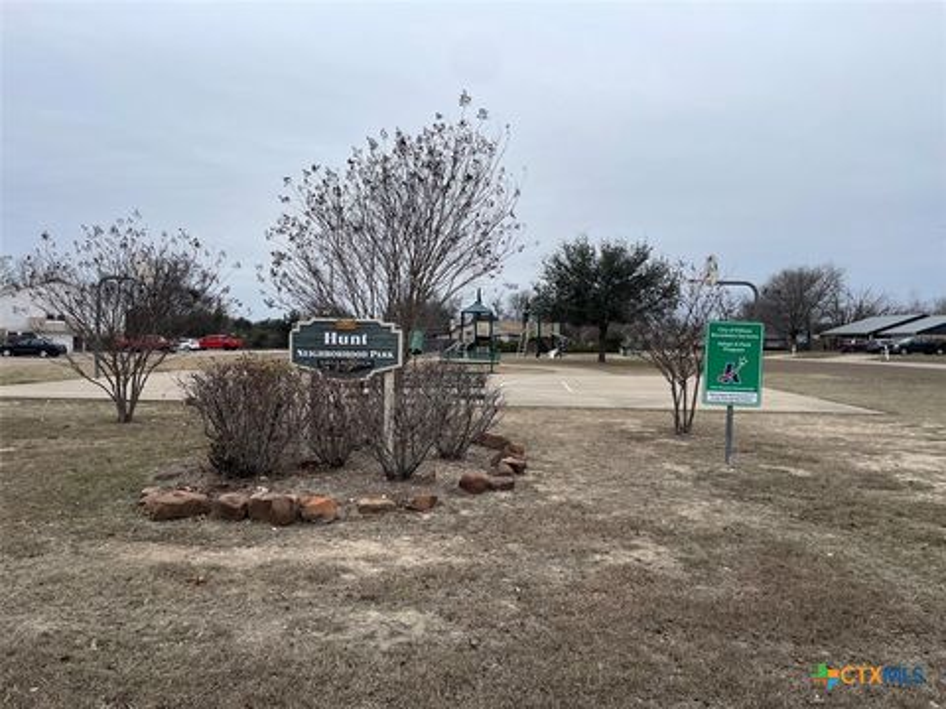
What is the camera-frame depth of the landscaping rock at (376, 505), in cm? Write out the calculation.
Edge pixels: (356, 507), (396, 504)
True size across the view ≈ 30.9 cm
Size in the image = √((396 − 356)² + (507 − 504)²) = 40 px
Focal length ≈ 770 px
Distance from the camera = focal length × true size ÷ size in the image = 770 × 30.9 ÷ 40 = 594.8 cm
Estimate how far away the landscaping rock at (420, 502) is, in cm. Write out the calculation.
Edge pixels: (403, 504), (438, 502)
True size across the view ≈ 27.3 cm
Size in the image = √((438 − 403)² + (504 − 502)²) = 35 px
Distance from the camera = focal length × true size ÷ size in the image = 770 × 27.3 ÷ 35 = 600.6 cm
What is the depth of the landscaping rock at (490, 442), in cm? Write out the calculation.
Edge pixels: (476, 438), (508, 445)
True size across the view ≈ 37.9 cm
Size in the image = √((508 − 476)² + (445 − 438)²) = 33 px
Distance from the camera = focal length × true size ÷ size in the image = 770 × 37.9 ÷ 33 = 884.3 cm
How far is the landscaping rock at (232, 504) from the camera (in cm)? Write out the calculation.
Edge pixels: (211, 506), (247, 506)
True size across the view ≈ 26.5 cm
Size in the image = 247 − 211 = 36 px
Distance from the camera = focal length × true size ÷ size in the image = 770 × 26.5 ÷ 36 = 566.8 cm
